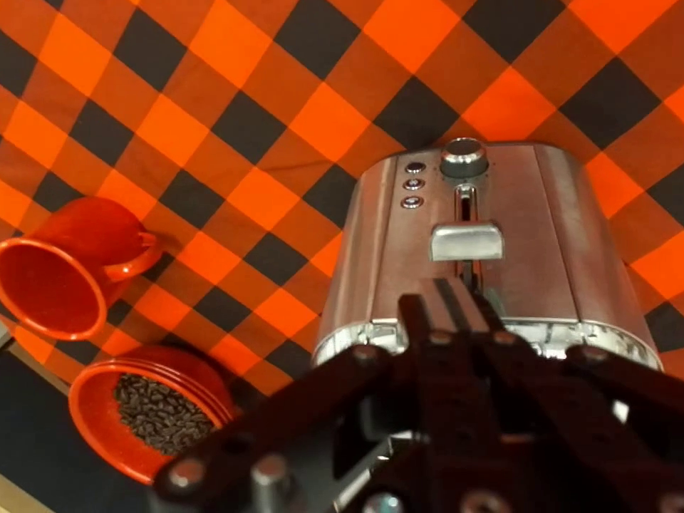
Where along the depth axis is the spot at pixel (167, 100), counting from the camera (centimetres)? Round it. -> About 38 cm.
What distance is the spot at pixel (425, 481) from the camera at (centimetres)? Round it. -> About 8 cm.
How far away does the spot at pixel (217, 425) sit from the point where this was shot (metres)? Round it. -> About 0.46 m.
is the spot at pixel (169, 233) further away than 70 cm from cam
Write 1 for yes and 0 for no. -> 0
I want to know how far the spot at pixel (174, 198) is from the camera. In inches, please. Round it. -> About 17 in.
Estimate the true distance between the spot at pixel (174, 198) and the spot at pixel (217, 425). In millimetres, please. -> About 200 mm.
